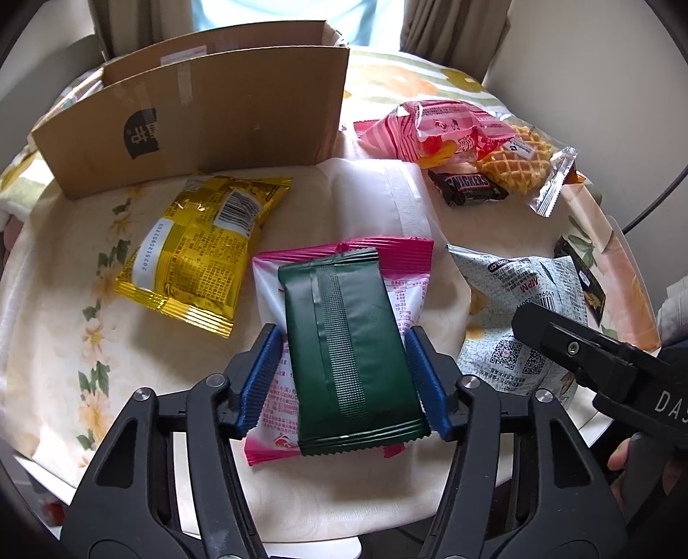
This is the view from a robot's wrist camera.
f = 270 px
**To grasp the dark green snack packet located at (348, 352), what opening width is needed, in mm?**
48 mm

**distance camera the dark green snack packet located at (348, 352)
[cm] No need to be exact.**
11 cm

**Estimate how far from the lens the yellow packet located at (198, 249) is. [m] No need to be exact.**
0.13 m

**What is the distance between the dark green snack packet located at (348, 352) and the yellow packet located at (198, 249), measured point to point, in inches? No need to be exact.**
4 in

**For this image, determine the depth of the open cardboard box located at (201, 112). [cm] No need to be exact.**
15 cm

